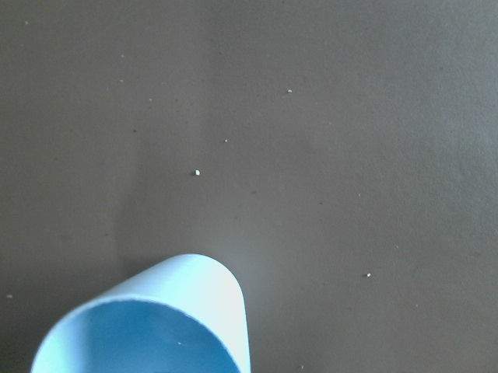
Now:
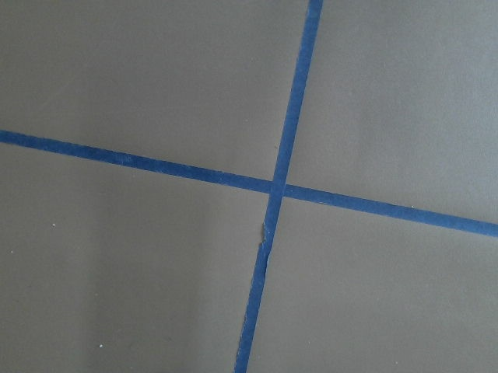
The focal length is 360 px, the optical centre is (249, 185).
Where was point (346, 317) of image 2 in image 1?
out of view
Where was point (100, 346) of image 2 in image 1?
[370, 276]
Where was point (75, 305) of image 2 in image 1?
[330, 214]
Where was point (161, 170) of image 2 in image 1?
out of view
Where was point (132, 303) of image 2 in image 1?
[422, 202]
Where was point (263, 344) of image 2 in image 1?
out of view
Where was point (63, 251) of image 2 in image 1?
[309, 127]
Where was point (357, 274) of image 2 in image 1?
out of view
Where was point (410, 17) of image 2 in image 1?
out of view
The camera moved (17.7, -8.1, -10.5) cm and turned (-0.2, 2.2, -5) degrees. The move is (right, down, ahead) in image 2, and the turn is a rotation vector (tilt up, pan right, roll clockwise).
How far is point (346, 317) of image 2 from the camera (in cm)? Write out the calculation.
Match in image 1: out of view, so can't triangulate
Depth ~ 29.0 cm
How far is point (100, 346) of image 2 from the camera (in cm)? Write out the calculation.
Match in image 1: (370, 276)
Lens distortion: small
Corrected for the turn = (370, 276) rotated by (0.2, -2.2, 5) degrees = (347, 283)
Disparity in x = 347 - 100 = 247 px
Pixels from centre = 347 - 249 = 98 px
Depth = (focal length * move right - pixels from centre * move ahead) / disparity = (360 * 17.7 - 98 * (-10.5)) / 247 = (6372 - (-1029)) / 247 = 7401 / 247 = 30.0 cm
